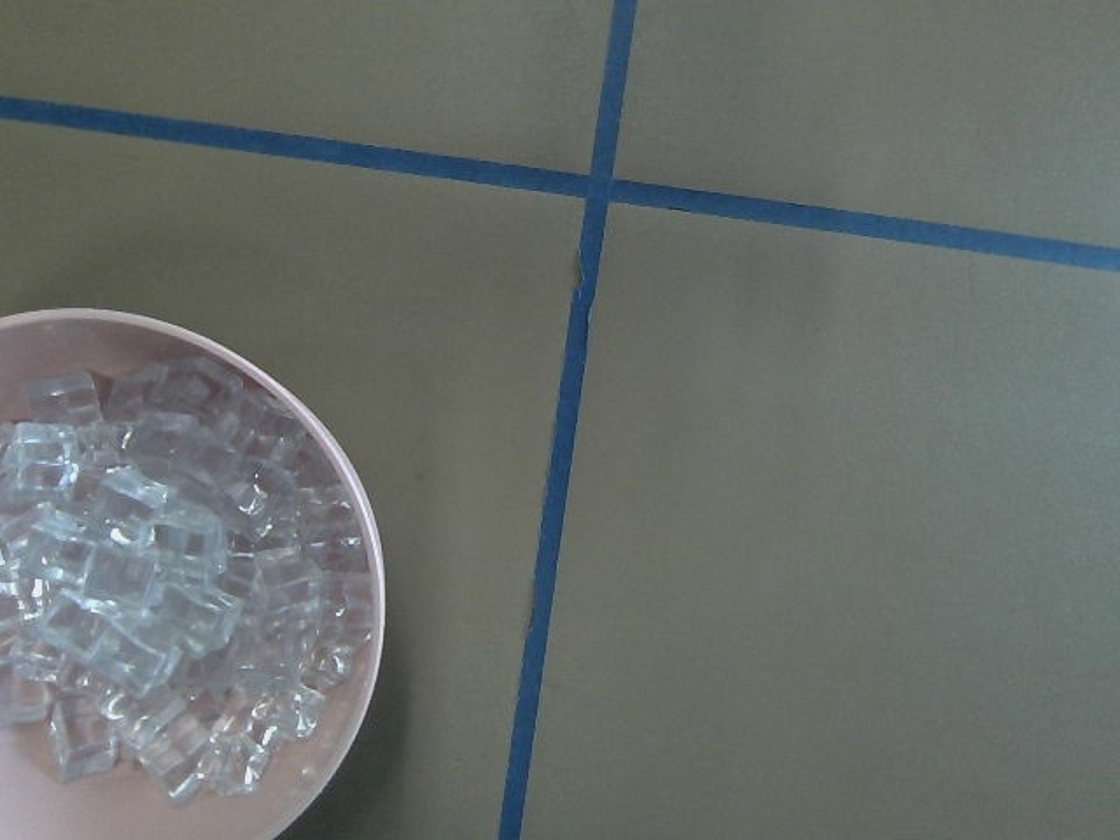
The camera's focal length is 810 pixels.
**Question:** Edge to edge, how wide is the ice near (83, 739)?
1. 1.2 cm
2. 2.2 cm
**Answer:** 2

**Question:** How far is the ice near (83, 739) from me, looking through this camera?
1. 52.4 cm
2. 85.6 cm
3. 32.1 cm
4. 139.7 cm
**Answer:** 3

